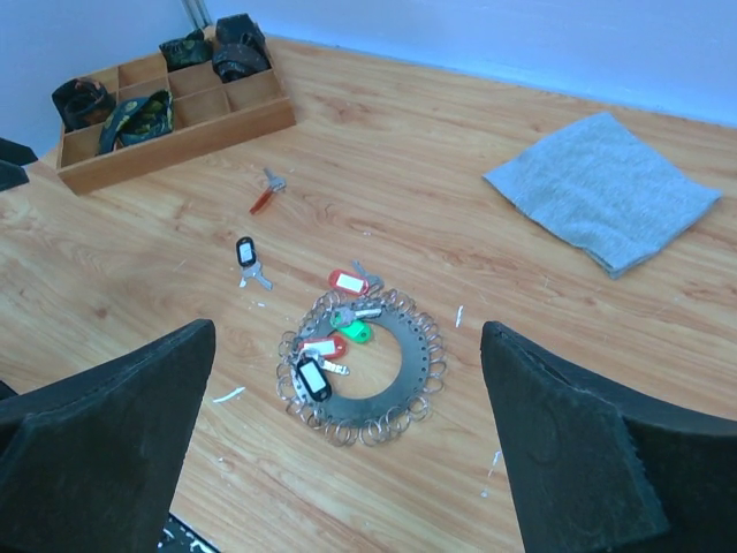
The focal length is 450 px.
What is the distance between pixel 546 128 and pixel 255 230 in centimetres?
42.3

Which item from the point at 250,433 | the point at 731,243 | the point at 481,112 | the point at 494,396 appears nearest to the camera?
the point at 494,396

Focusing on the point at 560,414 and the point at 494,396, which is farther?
the point at 494,396

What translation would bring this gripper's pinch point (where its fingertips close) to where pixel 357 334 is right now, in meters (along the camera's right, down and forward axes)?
(-0.001, 0.044, 0.318)

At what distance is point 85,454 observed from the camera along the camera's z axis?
8.1 centimetres

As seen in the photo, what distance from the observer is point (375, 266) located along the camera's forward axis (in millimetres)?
522

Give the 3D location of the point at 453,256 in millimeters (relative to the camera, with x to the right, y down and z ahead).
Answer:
(101, -20, 517)

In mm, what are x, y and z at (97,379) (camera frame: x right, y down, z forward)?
(-56, 22, 92)

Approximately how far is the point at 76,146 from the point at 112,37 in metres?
0.290

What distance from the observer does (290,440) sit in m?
0.420

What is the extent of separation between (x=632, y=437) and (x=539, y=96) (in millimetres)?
699

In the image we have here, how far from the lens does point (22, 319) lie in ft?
1.781

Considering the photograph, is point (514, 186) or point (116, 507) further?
point (514, 186)

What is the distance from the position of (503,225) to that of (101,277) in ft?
1.657

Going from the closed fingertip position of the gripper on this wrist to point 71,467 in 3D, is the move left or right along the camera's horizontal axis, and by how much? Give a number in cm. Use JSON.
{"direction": "left", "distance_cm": 4.5}

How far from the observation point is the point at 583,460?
0.081 m

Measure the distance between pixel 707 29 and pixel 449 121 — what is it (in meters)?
0.322

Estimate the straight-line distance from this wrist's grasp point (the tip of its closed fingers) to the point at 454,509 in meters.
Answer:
0.295

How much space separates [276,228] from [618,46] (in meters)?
0.520

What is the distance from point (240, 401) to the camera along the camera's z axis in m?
0.448

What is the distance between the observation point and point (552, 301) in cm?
46.9

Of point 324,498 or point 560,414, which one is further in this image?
point 324,498

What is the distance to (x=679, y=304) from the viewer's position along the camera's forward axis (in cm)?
44.9

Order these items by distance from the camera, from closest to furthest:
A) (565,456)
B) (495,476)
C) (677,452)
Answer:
(677,452) < (565,456) < (495,476)

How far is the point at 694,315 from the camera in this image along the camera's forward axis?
440mm

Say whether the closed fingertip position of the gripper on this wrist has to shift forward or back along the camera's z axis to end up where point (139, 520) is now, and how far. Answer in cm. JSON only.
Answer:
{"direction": "back", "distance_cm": 4.8}

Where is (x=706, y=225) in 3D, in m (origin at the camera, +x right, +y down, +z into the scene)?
(0.384, -0.054, 0.498)
